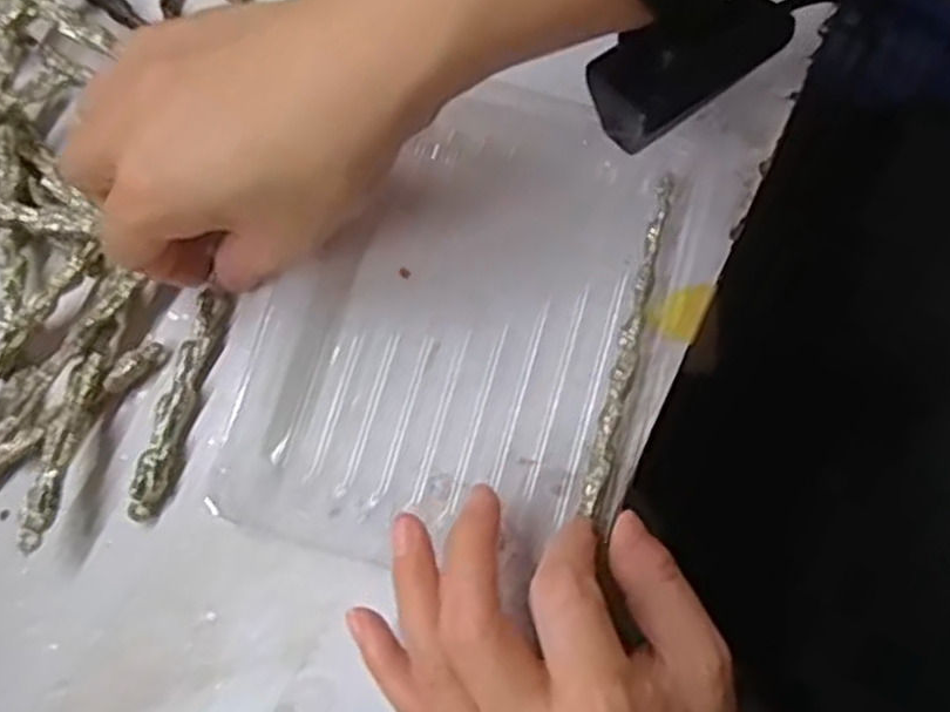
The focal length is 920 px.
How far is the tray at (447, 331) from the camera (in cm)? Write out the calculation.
Opposite edges: (523, 89), (381, 566)
True size ≈ 18.8 cm
Apparent size = √((523 - 381)² + (566 - 89)²) = 498 px
Distance = focal length × true size / apparent size = 920 × 18.8 / 498 = 34.7 cm
